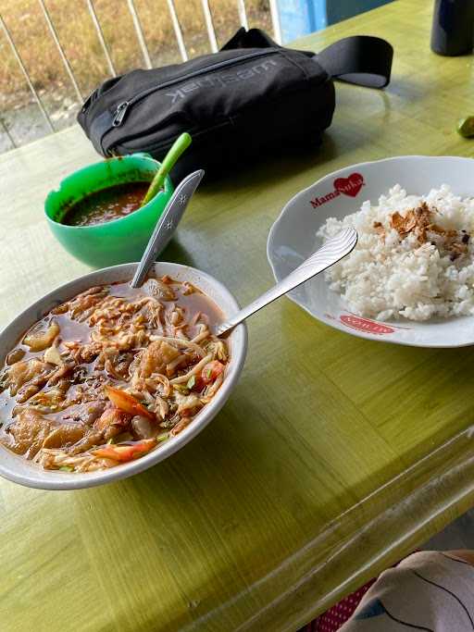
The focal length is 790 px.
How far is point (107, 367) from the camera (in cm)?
57.6
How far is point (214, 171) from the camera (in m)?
0.802
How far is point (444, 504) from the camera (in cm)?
54.7
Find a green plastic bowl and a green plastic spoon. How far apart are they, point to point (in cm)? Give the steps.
Green plastic bowl: at (116, 230), depth ≈ 66.2 cm
Green plastic spoon: at (167, 166), depth ≈ 70.4 cm
Gap in the image plane ≈ 7.3 cm
Depth gap = 70.4 − 66.2 = 4.2 cm
Total distance = √(gap in the image plane² + depth gap²) = √(7.3² + 4.2²) = 8.4 cm
